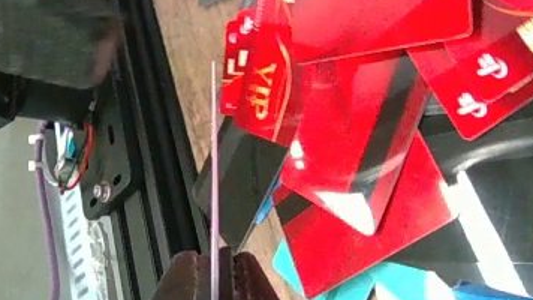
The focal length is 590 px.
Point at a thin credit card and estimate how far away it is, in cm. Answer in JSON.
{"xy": [363, 98], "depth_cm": 24.9}
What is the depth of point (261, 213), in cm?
30.2
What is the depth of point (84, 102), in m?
0.432
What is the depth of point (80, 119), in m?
0.442
